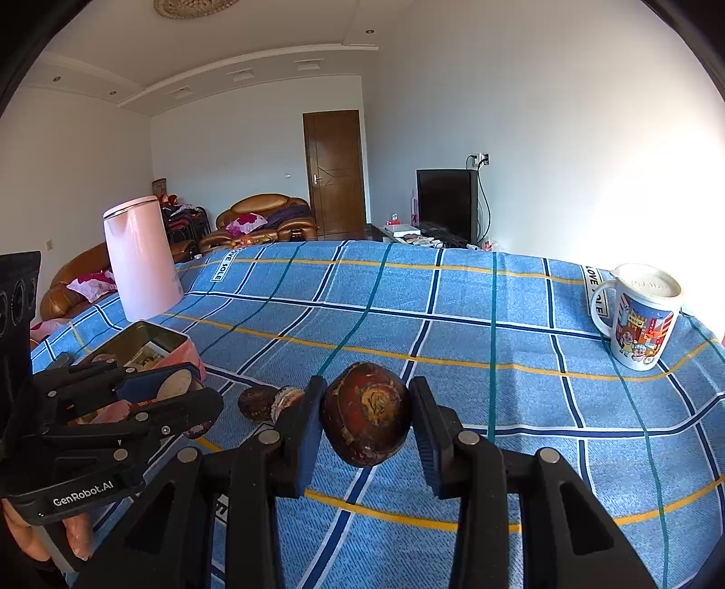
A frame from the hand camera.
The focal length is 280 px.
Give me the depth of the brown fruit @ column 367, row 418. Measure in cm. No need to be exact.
10 cm
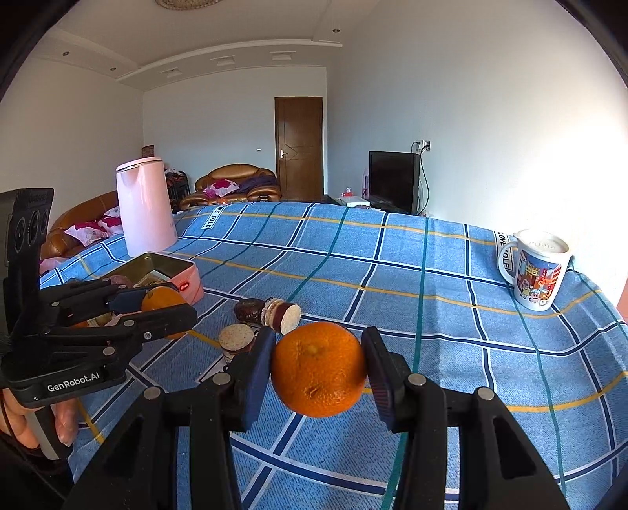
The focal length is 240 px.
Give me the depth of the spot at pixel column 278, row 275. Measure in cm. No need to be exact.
35 cm
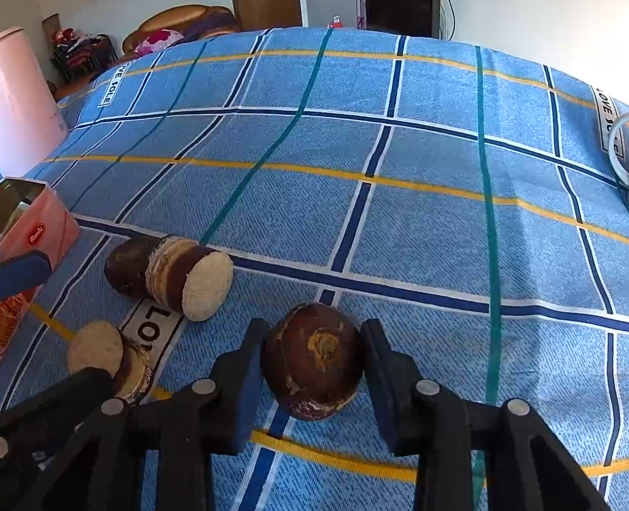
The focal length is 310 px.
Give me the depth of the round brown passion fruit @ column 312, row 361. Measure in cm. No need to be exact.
10 cm
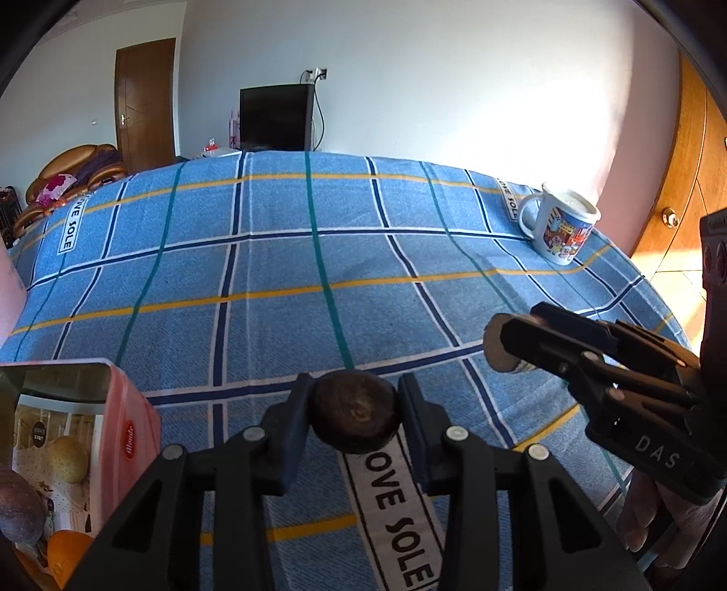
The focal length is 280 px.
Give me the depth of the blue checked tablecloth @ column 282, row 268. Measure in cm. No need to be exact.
22 cm
